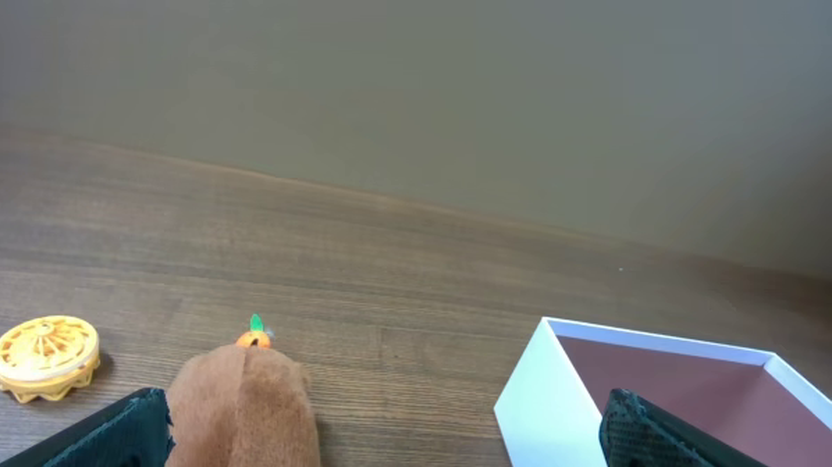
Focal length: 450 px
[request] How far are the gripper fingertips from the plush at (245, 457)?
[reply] Around 11.4 cm
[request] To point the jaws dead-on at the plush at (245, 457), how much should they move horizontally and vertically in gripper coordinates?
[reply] Left by 5.7 cm, down by 8.2 cm
